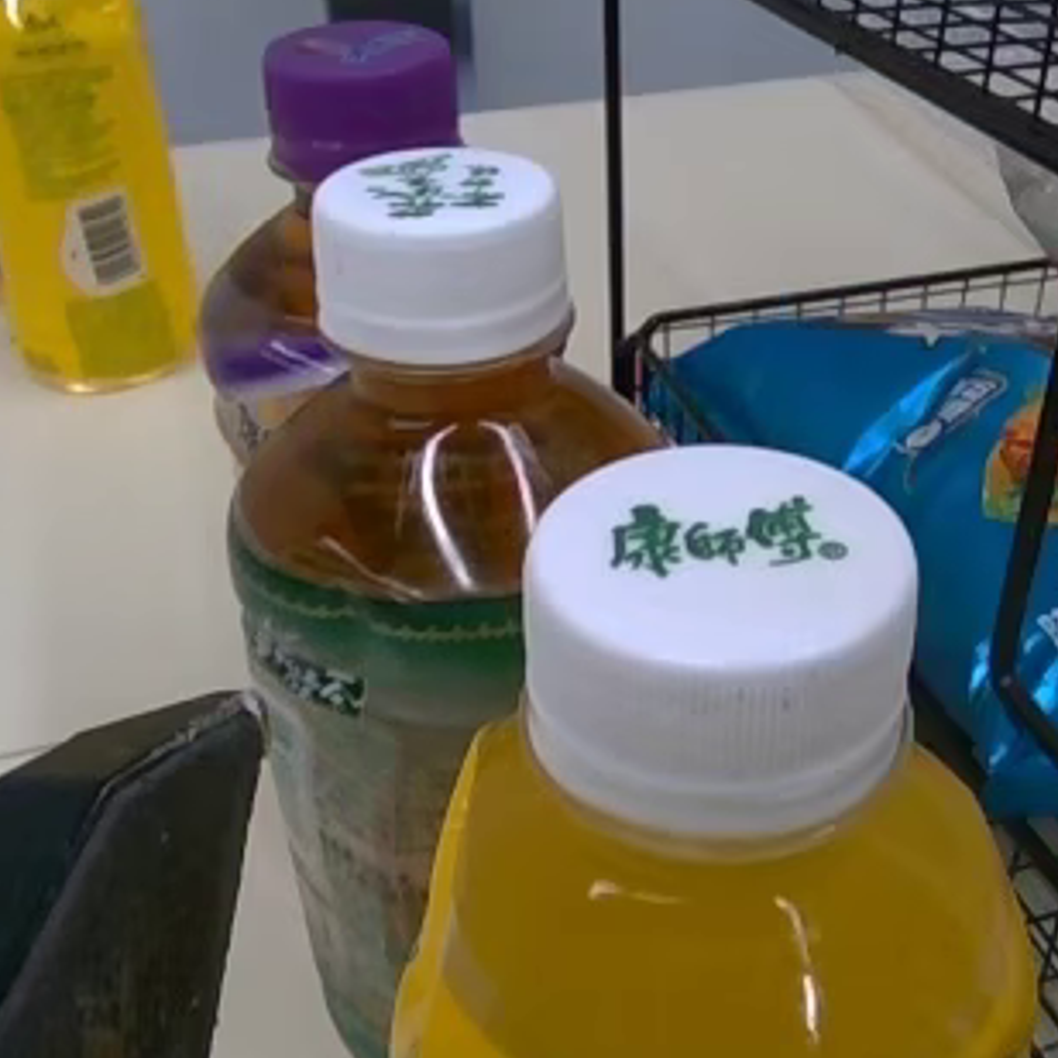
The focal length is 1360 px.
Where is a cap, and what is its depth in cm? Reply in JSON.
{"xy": [719, 589], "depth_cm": 10.0}
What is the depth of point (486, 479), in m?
0.167
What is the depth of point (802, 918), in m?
0.108
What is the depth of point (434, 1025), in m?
0.120
